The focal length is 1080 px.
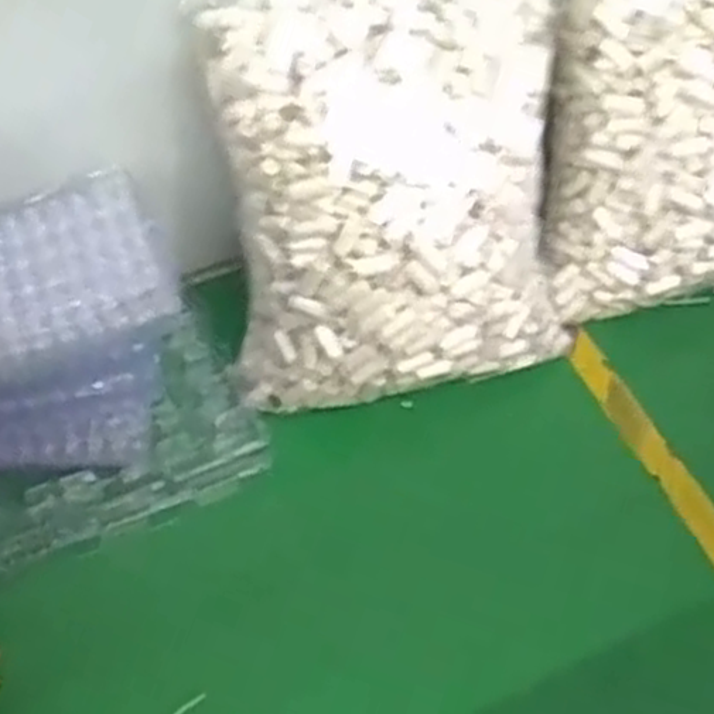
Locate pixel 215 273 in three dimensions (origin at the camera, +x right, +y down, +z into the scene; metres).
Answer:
(-0.200, -0.118, 1.528)

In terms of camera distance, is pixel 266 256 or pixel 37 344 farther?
pixel 266 256

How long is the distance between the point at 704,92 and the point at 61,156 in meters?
0.723

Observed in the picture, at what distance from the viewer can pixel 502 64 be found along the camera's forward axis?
3.876ft

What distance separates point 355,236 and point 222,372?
30.0 cm

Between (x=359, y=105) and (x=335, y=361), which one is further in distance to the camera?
(x=335, y=361)

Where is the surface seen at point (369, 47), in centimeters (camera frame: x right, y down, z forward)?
(1.4, -33.7, 118.7)

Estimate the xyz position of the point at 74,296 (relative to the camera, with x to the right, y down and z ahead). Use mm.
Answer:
(-291, -62, 1107)

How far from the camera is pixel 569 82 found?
1.293 m

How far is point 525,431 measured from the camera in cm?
134.2

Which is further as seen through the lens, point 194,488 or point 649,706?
point 194,488

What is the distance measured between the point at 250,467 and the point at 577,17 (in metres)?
0.640

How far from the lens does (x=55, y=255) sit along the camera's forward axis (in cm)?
113.9

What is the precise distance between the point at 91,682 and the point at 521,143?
75.5cm

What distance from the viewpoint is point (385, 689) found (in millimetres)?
1164

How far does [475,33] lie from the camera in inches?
47.06

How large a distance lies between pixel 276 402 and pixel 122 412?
19.0 centimetres

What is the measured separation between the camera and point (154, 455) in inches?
51.09

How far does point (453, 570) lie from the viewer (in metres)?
1.237

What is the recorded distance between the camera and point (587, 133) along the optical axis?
1301mm

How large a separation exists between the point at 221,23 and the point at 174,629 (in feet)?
2.127
